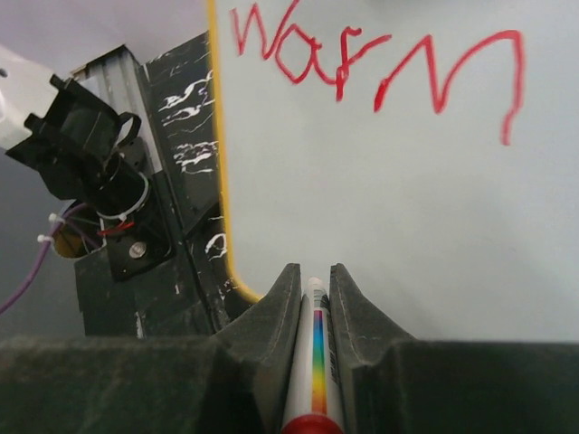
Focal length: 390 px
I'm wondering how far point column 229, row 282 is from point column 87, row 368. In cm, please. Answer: 35.3 centimeters
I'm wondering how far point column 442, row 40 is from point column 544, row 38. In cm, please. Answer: 4.1 centimeters
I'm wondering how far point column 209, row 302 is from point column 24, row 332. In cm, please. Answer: 20.6 centimeters
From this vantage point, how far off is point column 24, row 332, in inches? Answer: 16.7 inches
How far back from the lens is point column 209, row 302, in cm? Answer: 37.8 centimeters
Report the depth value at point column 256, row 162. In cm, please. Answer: 26.4 centimeters
